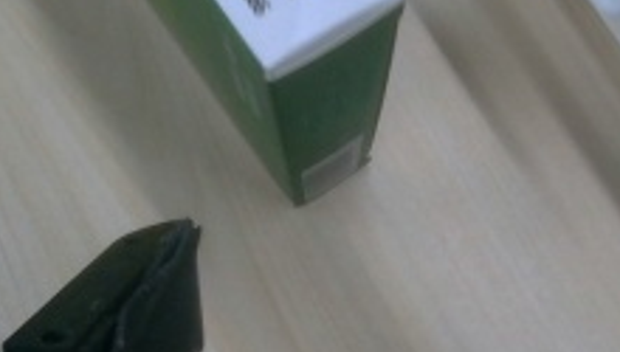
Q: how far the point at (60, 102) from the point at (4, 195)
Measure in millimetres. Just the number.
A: 32
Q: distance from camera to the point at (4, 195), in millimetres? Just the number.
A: 186
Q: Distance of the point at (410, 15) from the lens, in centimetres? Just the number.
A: 20.4
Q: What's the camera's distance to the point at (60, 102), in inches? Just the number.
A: 7.6
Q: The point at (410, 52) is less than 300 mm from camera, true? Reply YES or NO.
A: YES
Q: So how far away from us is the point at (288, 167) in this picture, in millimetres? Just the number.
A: 148
